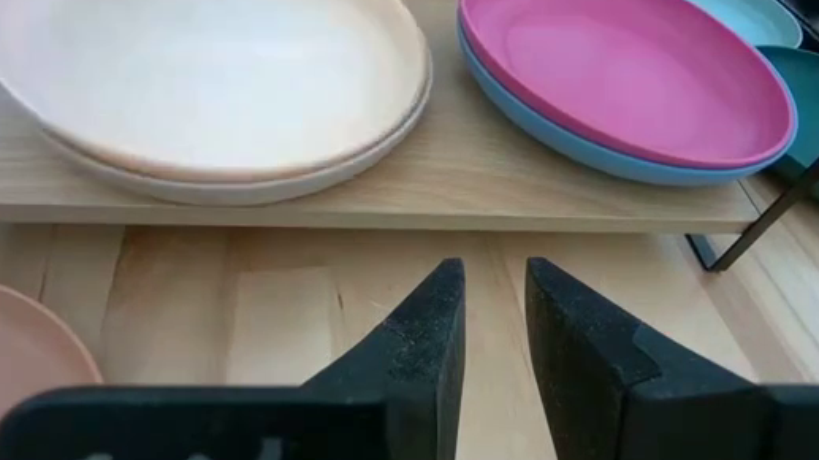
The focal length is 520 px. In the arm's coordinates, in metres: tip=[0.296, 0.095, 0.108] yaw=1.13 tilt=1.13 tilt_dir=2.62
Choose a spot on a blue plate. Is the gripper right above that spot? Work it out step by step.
Blue plate: at (583, 138)
Where the gripper would land: (425, 458)
Offset right in the picture ~ 0.056 m
Offset up in the picture ~ 0.111 m
Picture right, in the arm's axes = (cos(yaw), sin(yaw)) = (cos(1.13), sin(1.13)) = (0.427, 0.904)
Picture up, in the arm's axes = (-sin(yaw), cos(yaw)) = (-0.904, 0.427)
Move = offset right * picture right + offset up * picture up = 0.056 * (0.427, 0.904) + 0.111 * (-0.904, 0.427) = (-0.076, 0.098) m
Goal = tip + move = (0.296, 0.095) + (-0.076, 0.098) = (0.220, 0.193) m
Distance to move = sqrt((-0.076)**2 + 0.098**2) = 0.124 m
Lined up (within 0.02 m)? 0.124 >= 0.02, so no
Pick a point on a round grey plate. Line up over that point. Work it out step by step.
Round grey plate: at (287, 187)
Where the gripper would land: (425, 458)
Offset right in the picture ~ -0.065 m
Offset up in the picture ~ 0.079 m
Picture right, in the arm's axes = (cos(yaw), sin(yaw)) = (cos(1.13), sin(1.13)) = (0.427, 0.904)
Picture up, in the arm's axes = (-sin(yaw), cos(yaw)) = (-0.904, 0.427)
Move = offset right * picture right + offset up * picture up = -0.065 * (0.427, 0.904) + 0.079 * (-0.904, 0.427) = (-0.099, -0.025) m
Goal = tip + move = (0.296, 0.095) + (-0.099, -0.025) = (0.197, 0.070) m
Distance to move = sqrt((-0.099)**2 + (-0.025)**2) = 0.102 m
Already lined up (within 0.02 m)? 0.102 >= 0.02, so no
